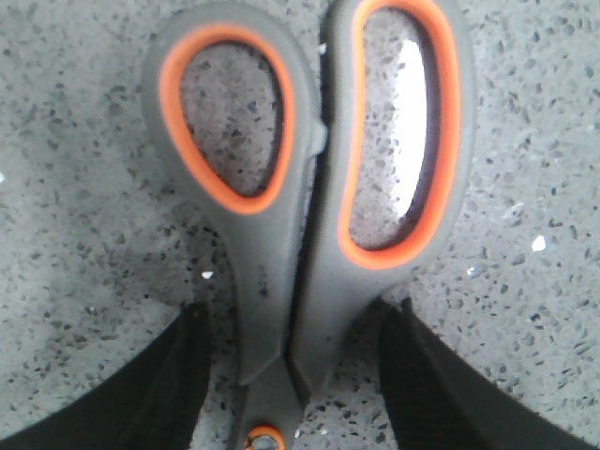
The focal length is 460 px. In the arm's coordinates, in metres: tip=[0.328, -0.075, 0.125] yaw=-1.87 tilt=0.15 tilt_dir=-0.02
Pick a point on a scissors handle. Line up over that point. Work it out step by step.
Scissors handle: at (347, 276)
Going straight down, the gripper lands at: (299, 337)
Gap right in the image: about 0.012 m
Gap up in the image: about 0.016 m
Image right, in the arm's axes = (cos(yaw), sin(yaw)) = (cos(-1.87), sin(-1.87)) = (-0.295, -0.956)
Image up, in the arm's axes = (-sin(yaw), cos(yaw)) = (0.956, -0.295)
Move = gap right * image right + gap up * image up = 0.012 * (-0.295, -0.956) + 0.016 * (0.956, -0.295) = (0.012, -0.016) m
New position = tip + move = (0.328, -0.075) + (0.012, -0.016) = (0.340, -0.091) m
Length of the move = sqrt(0.012^2 + (-0.016)^2) = 0.02000 m
Lined up before moving (within 0.02 m)? 0.02000 >= 0.02, so no
